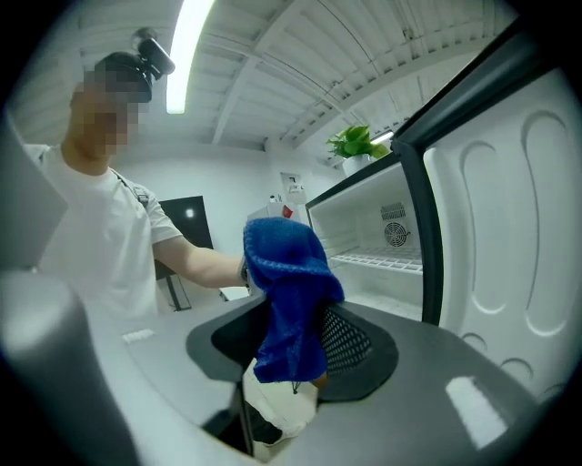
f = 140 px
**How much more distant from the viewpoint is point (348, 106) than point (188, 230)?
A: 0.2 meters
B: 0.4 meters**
B

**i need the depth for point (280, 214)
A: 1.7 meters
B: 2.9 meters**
A

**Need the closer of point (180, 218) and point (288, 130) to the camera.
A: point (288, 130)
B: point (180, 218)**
B

